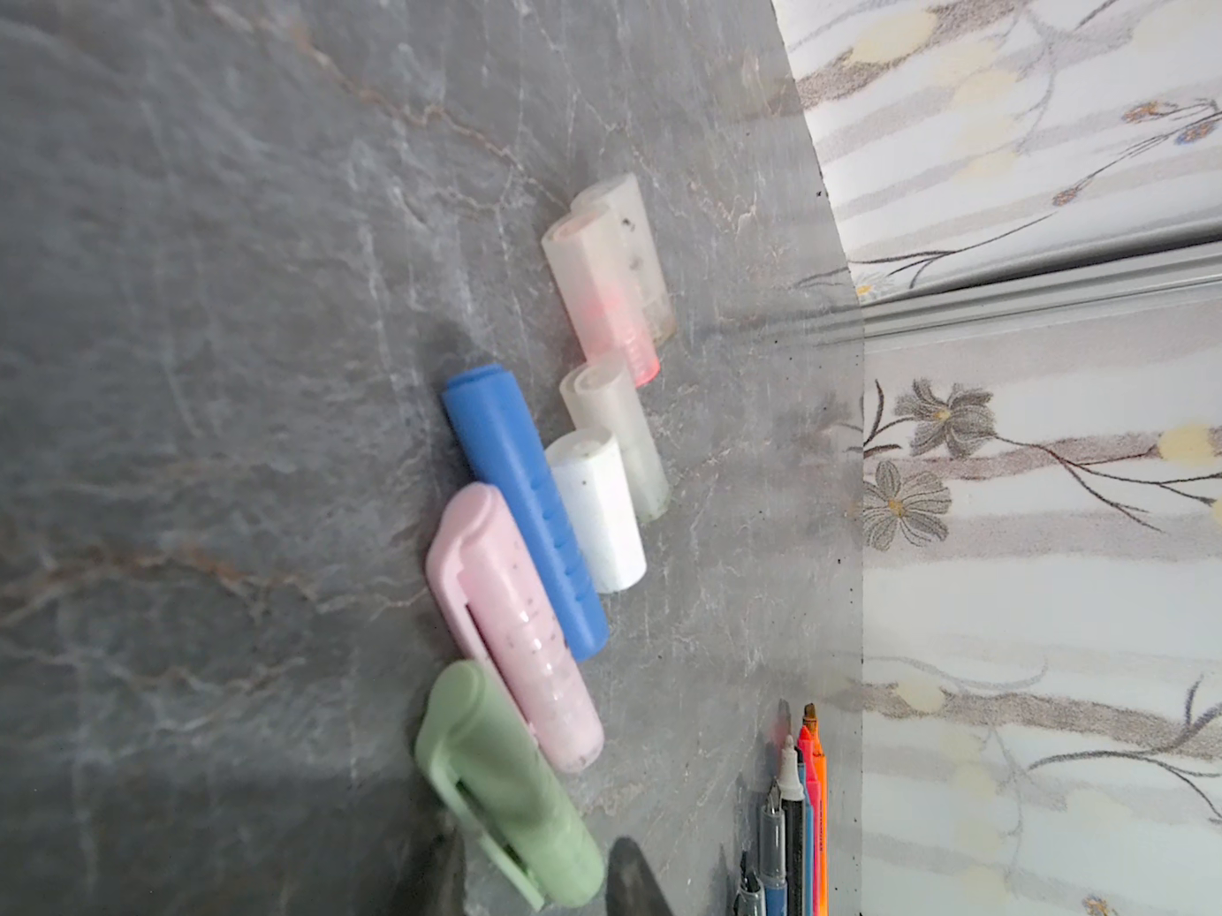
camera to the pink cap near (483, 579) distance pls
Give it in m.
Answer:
0.093m
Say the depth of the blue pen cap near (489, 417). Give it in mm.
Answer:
93mm
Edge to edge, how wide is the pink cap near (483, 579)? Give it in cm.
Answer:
1.6cm
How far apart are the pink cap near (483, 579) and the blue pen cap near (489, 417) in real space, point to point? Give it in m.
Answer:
0.024m
